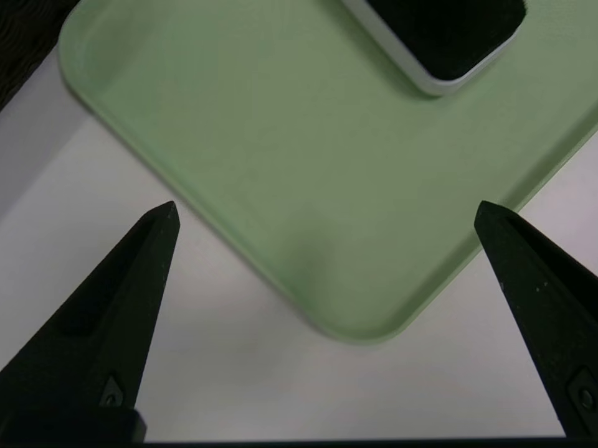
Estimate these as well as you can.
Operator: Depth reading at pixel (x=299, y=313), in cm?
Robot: 23.6 cm
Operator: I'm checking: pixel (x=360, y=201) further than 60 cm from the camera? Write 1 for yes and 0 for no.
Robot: 0
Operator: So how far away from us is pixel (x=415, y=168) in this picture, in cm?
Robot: 22.9 cm
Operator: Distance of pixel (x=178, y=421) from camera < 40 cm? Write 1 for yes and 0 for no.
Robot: 1
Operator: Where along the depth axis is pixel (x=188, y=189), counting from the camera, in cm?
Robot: 24.1 cm
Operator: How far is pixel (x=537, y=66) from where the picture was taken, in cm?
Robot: 22.4 cm
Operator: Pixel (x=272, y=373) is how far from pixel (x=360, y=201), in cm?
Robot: 11.4 cm
